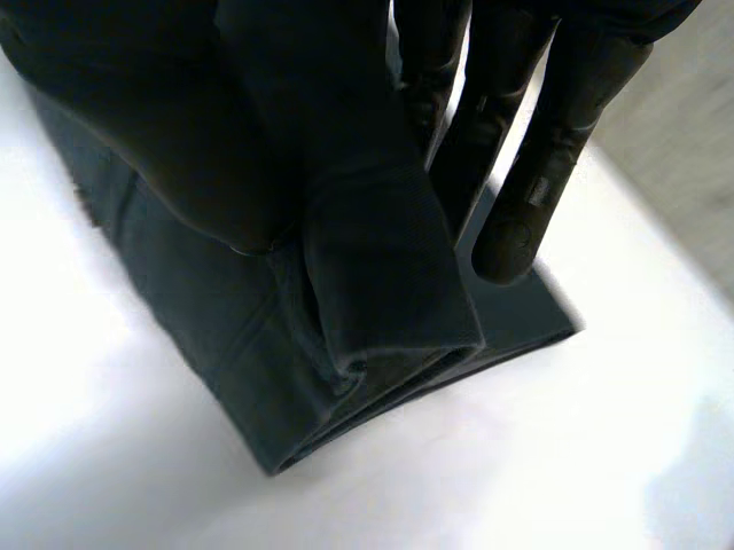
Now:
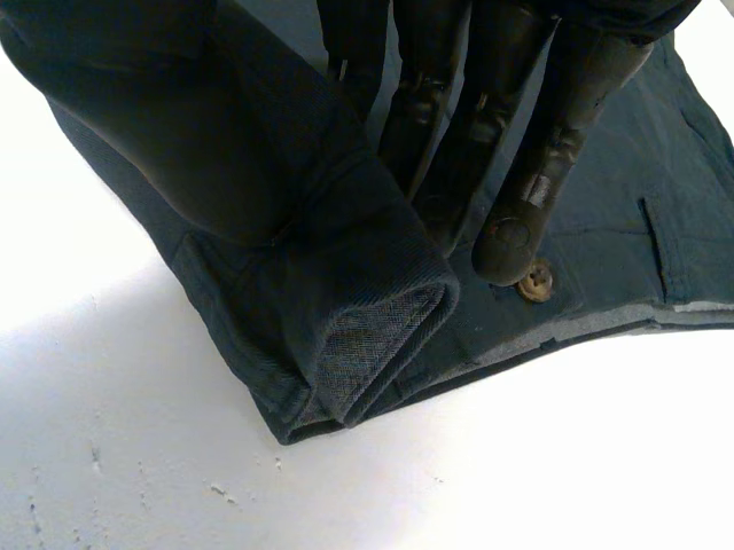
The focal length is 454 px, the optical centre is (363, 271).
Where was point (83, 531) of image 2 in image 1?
out of view
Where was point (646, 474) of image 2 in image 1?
out of view
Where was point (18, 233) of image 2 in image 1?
out of view
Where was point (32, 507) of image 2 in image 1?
out of view
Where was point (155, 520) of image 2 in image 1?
out of view
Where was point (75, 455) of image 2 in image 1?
out of view
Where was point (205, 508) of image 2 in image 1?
out of view
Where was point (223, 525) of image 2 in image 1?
out of view
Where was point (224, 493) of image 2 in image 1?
out of view
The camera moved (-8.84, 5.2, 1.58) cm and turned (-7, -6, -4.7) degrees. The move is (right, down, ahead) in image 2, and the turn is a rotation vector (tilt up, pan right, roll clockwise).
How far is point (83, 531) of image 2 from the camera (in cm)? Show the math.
Match in image 1: out of view, so can't triangulate
Depth by eye ≈ 10.7 cm
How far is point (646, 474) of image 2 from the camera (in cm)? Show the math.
Match in image 1: out of view, so can't triangulate
Depth by eye ≈ 18.1 cm
